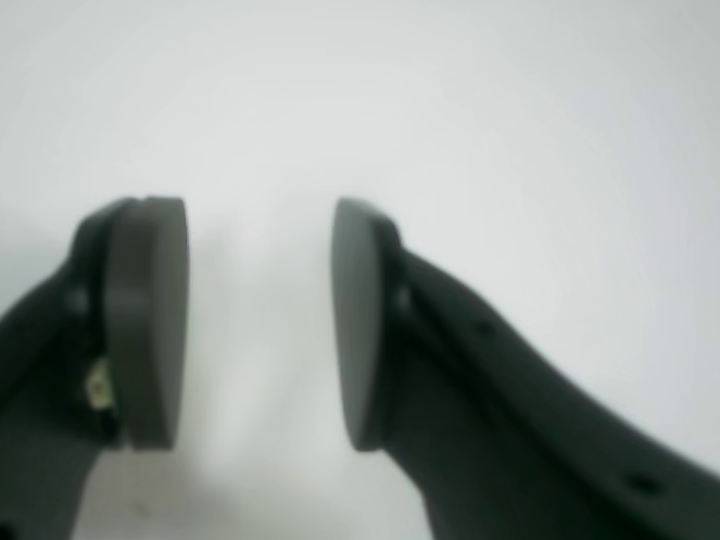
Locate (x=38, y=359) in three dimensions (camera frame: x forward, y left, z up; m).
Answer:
(0.070, 0.041, -0.011)

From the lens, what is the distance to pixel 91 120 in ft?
0.634

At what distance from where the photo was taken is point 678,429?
0.213 metres

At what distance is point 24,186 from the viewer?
0.582 ft

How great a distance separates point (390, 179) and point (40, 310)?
158mm

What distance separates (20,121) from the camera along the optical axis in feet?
0.606

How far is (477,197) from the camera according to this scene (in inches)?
9.02

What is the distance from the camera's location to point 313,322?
19.1 centimetres

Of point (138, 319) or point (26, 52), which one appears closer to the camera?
point (138, 319)

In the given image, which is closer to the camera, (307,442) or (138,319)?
(138,319)

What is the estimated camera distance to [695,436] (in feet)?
0.704

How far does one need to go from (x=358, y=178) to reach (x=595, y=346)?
0.099 meters

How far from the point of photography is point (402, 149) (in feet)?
0.745

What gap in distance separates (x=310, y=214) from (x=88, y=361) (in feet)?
0.421

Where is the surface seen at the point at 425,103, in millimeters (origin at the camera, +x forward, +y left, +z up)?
(239, -24, 65)

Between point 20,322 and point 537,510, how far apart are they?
0.220 feet

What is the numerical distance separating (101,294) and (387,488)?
122 millimetres

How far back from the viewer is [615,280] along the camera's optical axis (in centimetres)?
23.3

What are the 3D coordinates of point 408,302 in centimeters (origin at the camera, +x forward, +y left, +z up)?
(8.7, -0.6, -0.5)

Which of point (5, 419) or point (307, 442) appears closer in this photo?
point (5, 419)

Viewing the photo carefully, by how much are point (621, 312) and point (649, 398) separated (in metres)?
0.030
